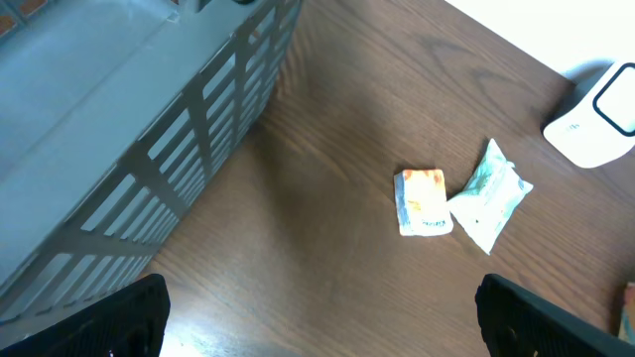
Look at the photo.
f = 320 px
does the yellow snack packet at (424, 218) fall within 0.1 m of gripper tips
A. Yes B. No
B.
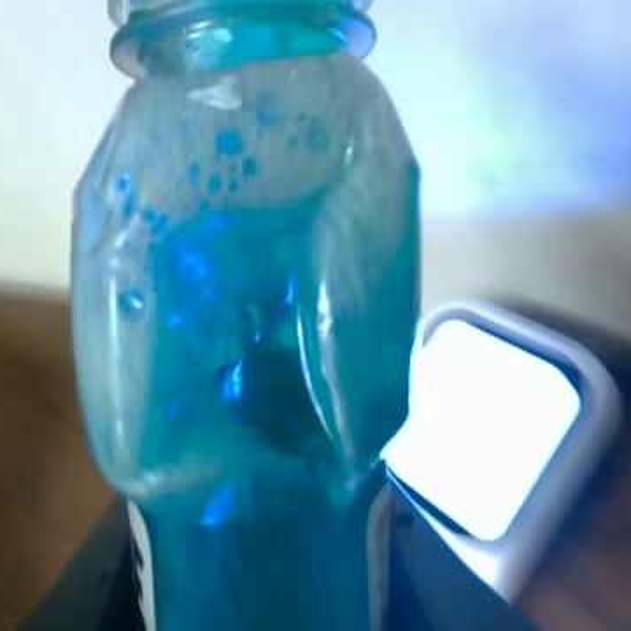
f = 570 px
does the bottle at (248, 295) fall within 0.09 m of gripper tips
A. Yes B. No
A.
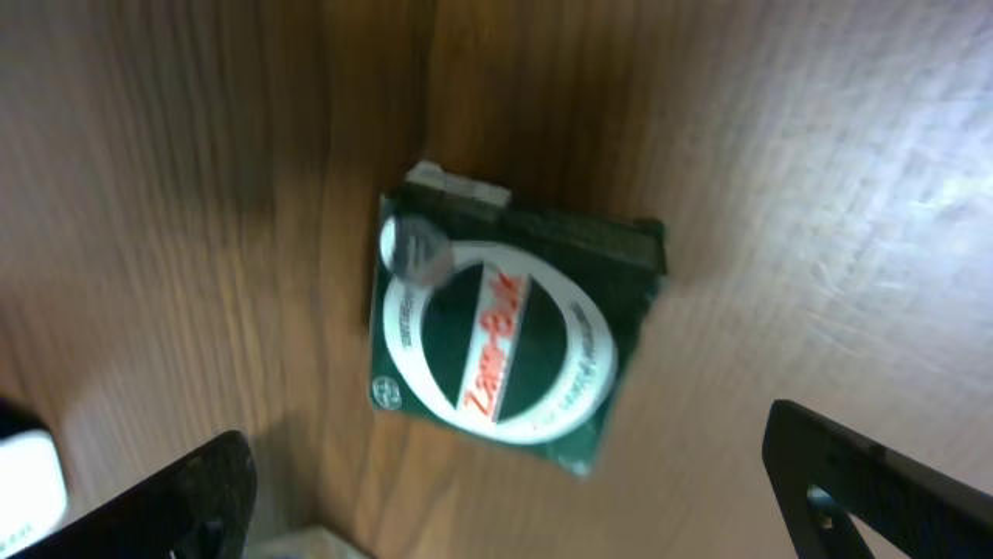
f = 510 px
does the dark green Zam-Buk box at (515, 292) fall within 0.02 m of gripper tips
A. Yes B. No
B.
